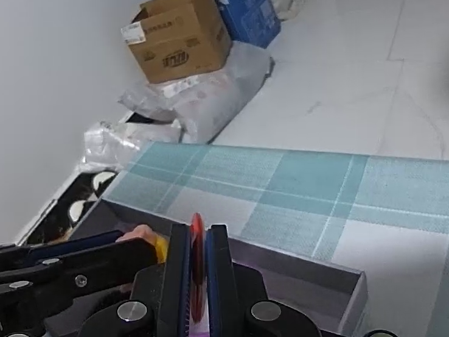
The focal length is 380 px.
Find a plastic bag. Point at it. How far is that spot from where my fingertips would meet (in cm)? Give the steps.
Where the fingertips would meet: at (202, 241), depth ~ 12.9 cm
Plastic bag: at (207, 101), depth ~ 103.6 cm
Ahead = object depth - fingertip depth = 103.6 - 12.9 = 90.7 cm
Right of the fingertips ~ 2.3 cm
Down from the fingertips ~ -13.8 cm
Distance = sqrt(ahead**2 + right**2 + down**2) = sqrt(90.7**2 + 2.3**2 + (-13.8)**2) = 91.8 cm
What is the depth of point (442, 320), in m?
0.149
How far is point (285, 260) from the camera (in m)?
0.165
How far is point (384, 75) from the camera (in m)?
0.961
